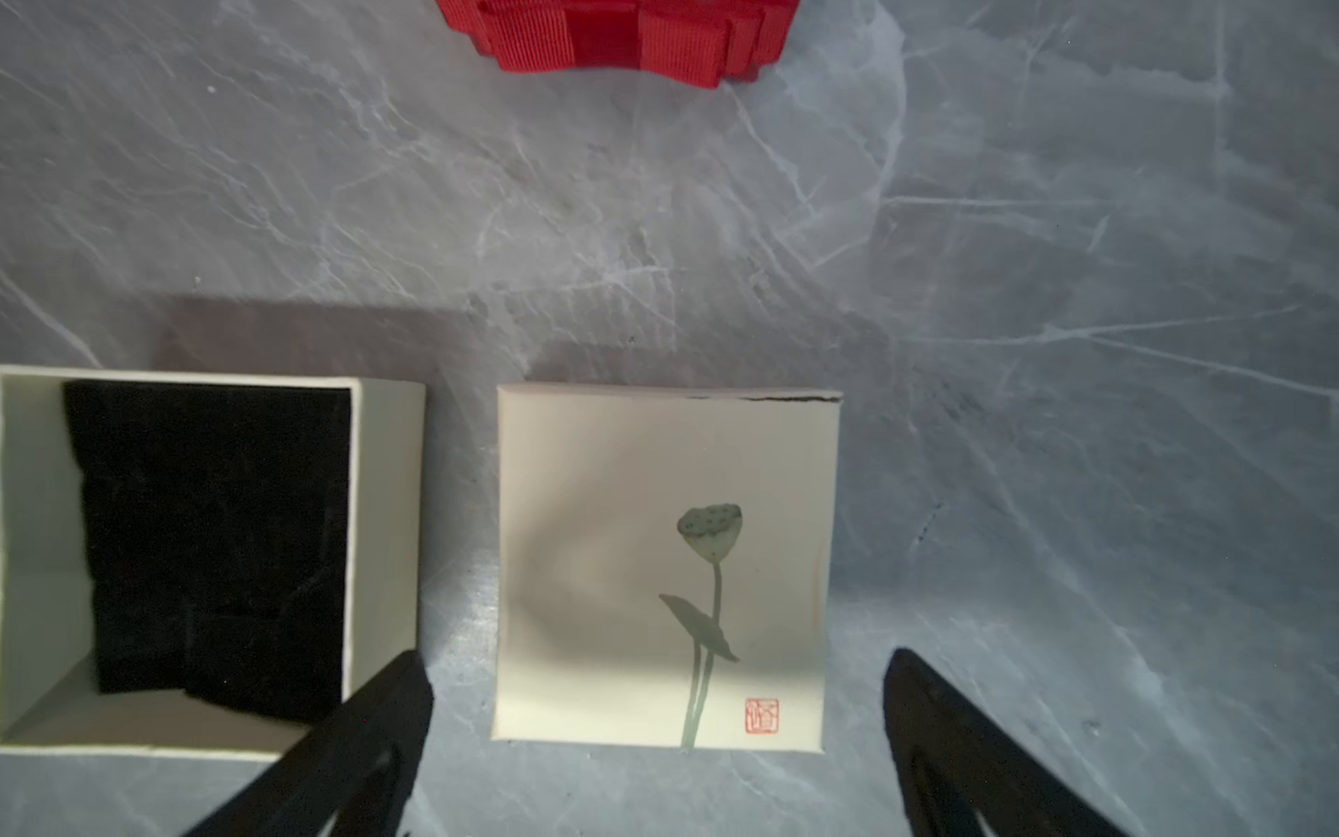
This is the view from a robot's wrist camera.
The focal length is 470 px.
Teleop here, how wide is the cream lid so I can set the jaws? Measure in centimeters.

approximately 8 cm

